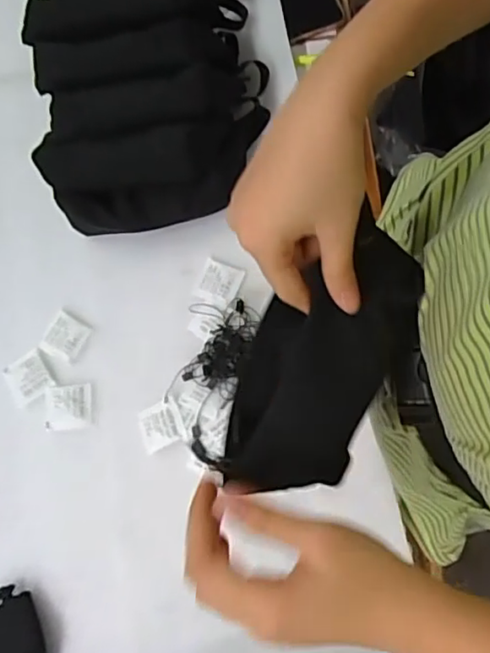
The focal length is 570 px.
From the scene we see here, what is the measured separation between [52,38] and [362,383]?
0.429 meters

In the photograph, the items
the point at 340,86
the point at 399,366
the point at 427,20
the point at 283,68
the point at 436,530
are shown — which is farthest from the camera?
the point at 283,68

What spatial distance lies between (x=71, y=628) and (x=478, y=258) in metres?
0.488

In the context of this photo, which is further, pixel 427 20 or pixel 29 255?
pixel 29 255

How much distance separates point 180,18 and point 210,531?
1.411ft

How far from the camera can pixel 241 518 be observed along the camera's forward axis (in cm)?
33.8

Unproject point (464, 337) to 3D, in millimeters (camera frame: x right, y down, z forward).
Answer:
(120, 6, 303)

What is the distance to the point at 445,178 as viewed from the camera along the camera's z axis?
368mm

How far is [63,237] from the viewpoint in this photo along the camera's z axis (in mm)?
593

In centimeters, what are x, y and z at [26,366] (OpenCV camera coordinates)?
(-20.2, 3.0, 59.6)

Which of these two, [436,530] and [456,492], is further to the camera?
[436,530]

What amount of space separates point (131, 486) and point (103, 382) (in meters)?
0.097

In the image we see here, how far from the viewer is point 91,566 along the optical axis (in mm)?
588

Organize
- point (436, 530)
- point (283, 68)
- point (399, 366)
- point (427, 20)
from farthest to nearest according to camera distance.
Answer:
point (283, 68) → point (436, 530) → point (399, 366) → point (427, 20)

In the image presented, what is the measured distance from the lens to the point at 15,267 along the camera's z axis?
60.4 cm

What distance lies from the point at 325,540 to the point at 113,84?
425 mm

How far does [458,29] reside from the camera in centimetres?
31.1

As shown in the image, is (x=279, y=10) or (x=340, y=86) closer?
(x=340, y=86)

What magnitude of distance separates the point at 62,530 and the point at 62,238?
267 mm

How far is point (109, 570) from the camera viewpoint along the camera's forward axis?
1.923 feet

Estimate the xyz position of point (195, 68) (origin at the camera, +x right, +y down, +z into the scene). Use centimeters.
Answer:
(-4.7, -23.6, 49.6)

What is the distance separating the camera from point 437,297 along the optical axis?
332 millimetres

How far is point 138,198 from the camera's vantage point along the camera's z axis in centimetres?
55.1
